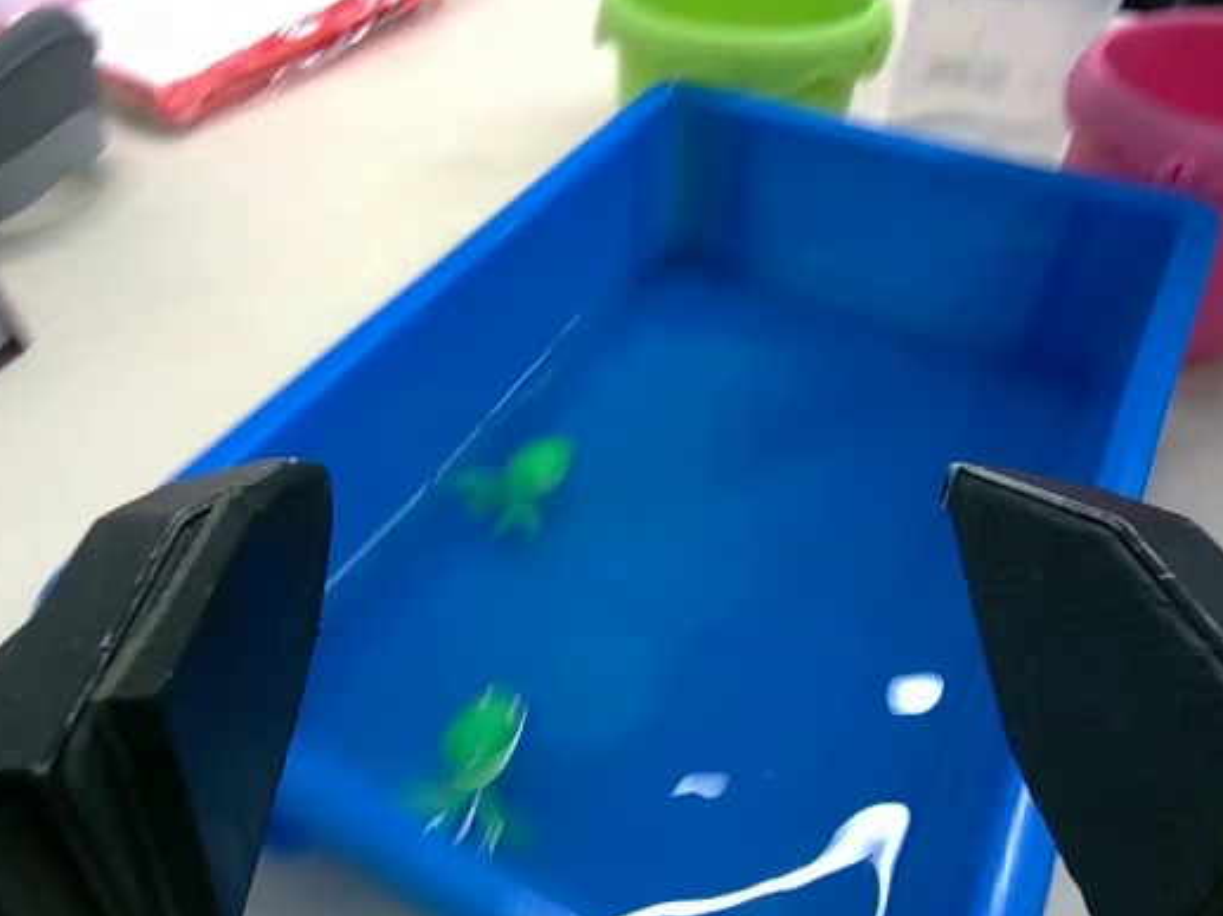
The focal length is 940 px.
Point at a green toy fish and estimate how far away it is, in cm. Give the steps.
Location: (533, 472)
Endpoints: (475, 512), (570, 470)
Span in the image = sqrt((570 - 475)**2 + (512 - 470)**2) = 104 px
True span ~ 3.4 cm
Distance = focal length * true span / span in the image = 940 * 3.4 / 104 = 30.7 cm
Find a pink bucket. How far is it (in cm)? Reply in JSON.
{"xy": [1143, 110], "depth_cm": 28.9}
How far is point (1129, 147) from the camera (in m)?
0.296
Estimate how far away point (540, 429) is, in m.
0.309
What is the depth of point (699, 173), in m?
0.347
